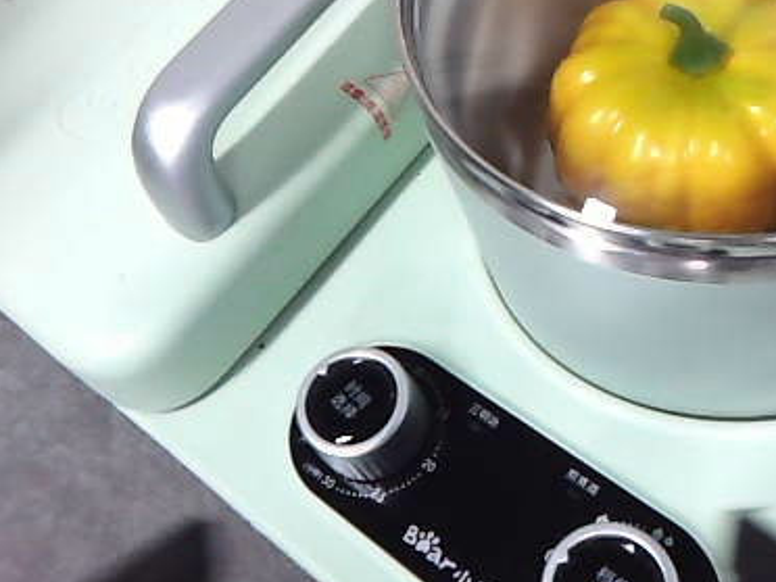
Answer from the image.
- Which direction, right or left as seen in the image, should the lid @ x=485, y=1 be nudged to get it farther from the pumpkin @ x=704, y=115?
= left
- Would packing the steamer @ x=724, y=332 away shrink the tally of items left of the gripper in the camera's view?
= no
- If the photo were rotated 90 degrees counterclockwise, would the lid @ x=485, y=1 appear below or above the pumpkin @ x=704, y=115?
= below
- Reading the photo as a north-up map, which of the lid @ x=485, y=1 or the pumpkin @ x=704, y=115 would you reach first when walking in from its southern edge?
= the pumpkin
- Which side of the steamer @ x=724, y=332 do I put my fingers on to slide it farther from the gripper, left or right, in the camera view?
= left
